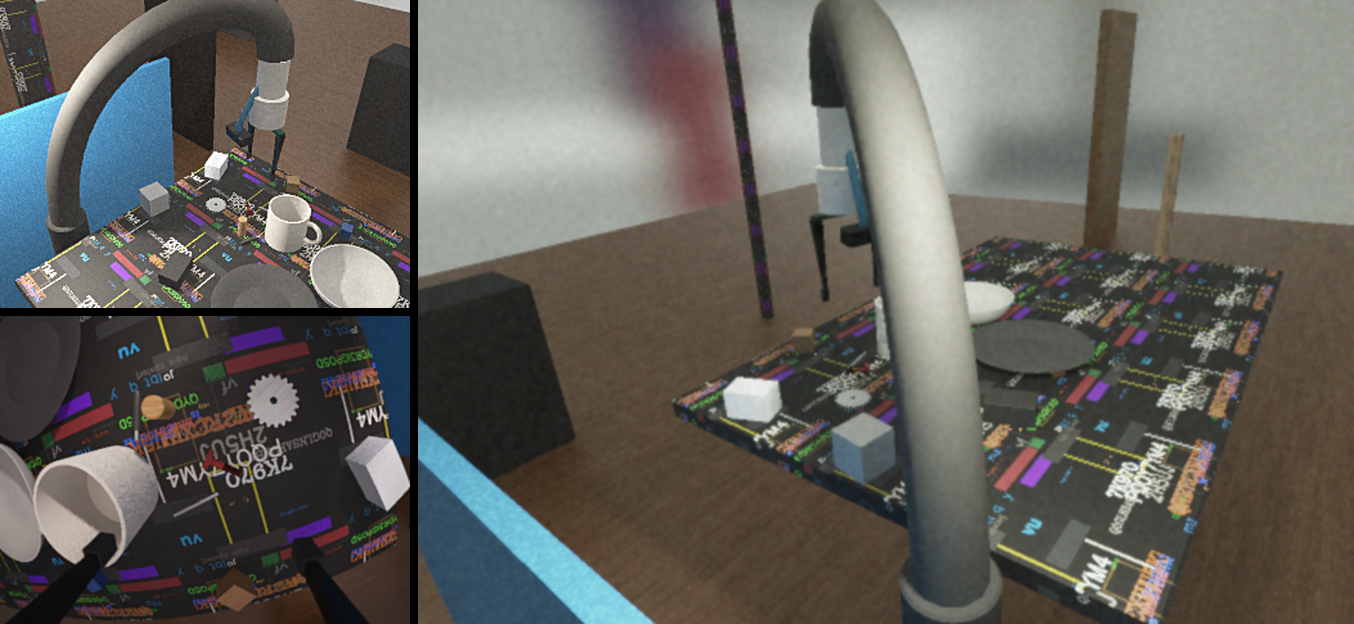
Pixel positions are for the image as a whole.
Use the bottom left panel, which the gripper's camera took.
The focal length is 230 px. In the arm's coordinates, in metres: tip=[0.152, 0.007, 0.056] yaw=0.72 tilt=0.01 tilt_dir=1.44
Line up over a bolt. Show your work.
Bolt: at (219, 464)
Where the gripper would land: (212, 477)
Gap right in the picture ≈ 0.008 m
Gap up in the picture ≈ 0.017 m
Picture right, in the arm's axes = (cos(yaw), sin(yaw)) = (cos(0.72), sin(0.72)) = (0.752, 0.659)
Picture up, in the arm's axes = (-sin(yaw), cos(yaw)) = (-0.659, 0.752)
Move = gap right × picture right + gap up × picture up = 0.008 × (0.752, 0.659) + 0.017 × (-0.659, 0.752) = (-0.005, 0.018) m
Goal = tip + move = (0.152, 0.007) + (-0.005, 0.018) = (0.147, 0.025) m
Length of the move = √((-0.005)² + 0.018²) = 0.019 m
Lined up before moving (within 0.02 m)? 0.019 < 0.02, so yes
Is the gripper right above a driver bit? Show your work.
Driver bit: at (195, 503)
Where the gripper would land: (212, 477)
Gap right in the picture ≈ -0.017 m
Gap up in the picture ≈ -0.026 m
Picture right, in the arm's axes = (cos(yaw), sin(yaw)) = (cos(0.72), sin(0.72)) = (0.752, 0.659)
Picture up, in the arm's axes = (-sin(yaw), cos(yaw)) = (-0.659, 0.752)
Move = gap right × picture right + gap up × picture up = -0.017 × (0.752, 0.659) + (-0.026) × (-0.659, 0.752) = (0.004, -0.031) m
Goal = tip + move = (0.152, 0.007) + (0.004, -0.031) = (0.156, -0.024) m
Length of the move = √(0.004² + (-0.031)²) = 0.031 m
Lined up (within 0.02 m)? 0.031 ≥ 0.02, so no
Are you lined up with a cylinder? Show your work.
Cylinder: at (157, 408)
Where the gripper would land: (212, 477)
Gap right in the picture ≈ -0.040 m
Gap up in the picture ≈ 0.068 m
Picture right, in the arm's axes = (cos(yaw), sin(yaw)) = (cos(0.72), sin(0.72)) = (0.752, 0.659)
Picture up, in the arm's axes = (-sin(yaw), cos(yaw)) = (-0.659, 0.752)
Move = gap right × picture right + gap up × picture up = -0.040 × (0.752, 0.659) + 0.068 × (-0.659, 0.752) = (-0.075, 0.025) m
Goal = tip + move = (0.152, 0.007) + (-0.075, 0.025) = (0.077, 0.032) m
Length of the move = √((-0.075)² + 0.025²) = 0.079 m
Lined up (within 0.02 m)? 0.079 ≥ 0.02, so no
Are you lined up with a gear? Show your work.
Gear: at (264, 405)
Where the gripper would land: (212, 477)
Gap right in the picture ≈ 0.051 m
Gap up in the picture ≈ 0.072 m
Picture right, in the arm's axes = (cos(yaw), sin(yaw)) = (cos(0.72), sin(0.72)) = (0.752, 0.659)
Picture up, in the arm's axes = (-sin(yaw), cos(yaw)) = (-0.659, 0.752)
Move = gap right × picture right + gap up × picture up = 0.051 × (0.752, 0.659) + 0.072 × (-0.659, 0.752) = (-0.009, 0.088) m
Goal = tip + move = (0.152, 0.007) + (-0.009, 0.088) = (0.143, 0.095) m
Length of the move = √((-0.009)² + 0.088²) = 0.088 m
Lined up (within 0.02 m)? 0.088 ≥ 0.02, so no
